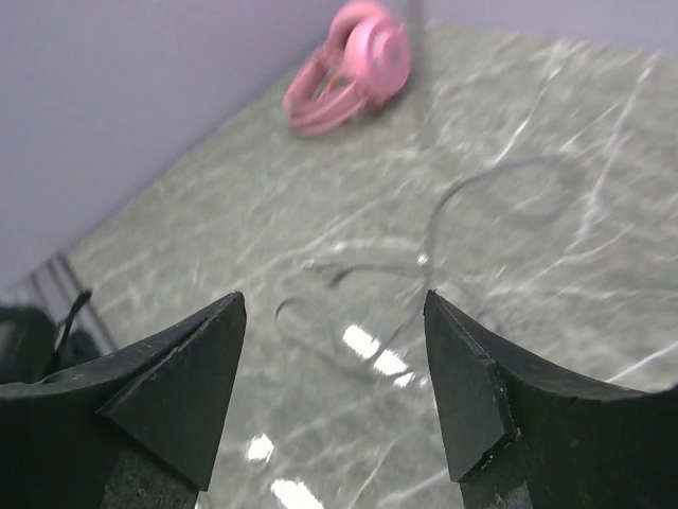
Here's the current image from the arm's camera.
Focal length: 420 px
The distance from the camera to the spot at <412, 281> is 427 mm.
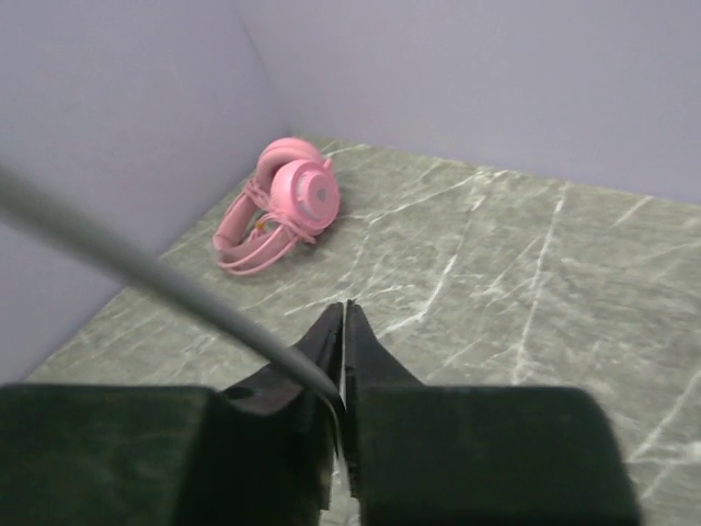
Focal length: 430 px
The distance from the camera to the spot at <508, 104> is 539 mm.
